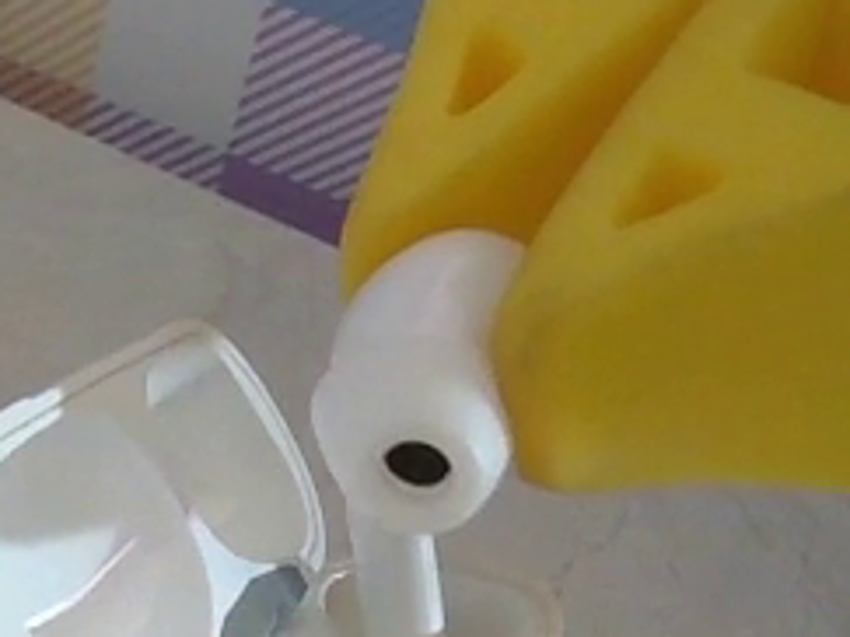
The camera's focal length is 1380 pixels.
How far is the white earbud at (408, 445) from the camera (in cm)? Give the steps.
Actual span ≈ 1.2 cm
Edge pixels: (318, 442), (511, 449)
Apparent span = √((511 − 318)² + (449 − 442)²) = 193 px
Distance = focal length × actual span ÷ apparent span = 1380 × 1.2 ÷ 193 = 8.6 cm
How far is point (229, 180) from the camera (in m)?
0.776
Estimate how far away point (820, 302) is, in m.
0.081
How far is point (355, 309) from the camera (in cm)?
9.0
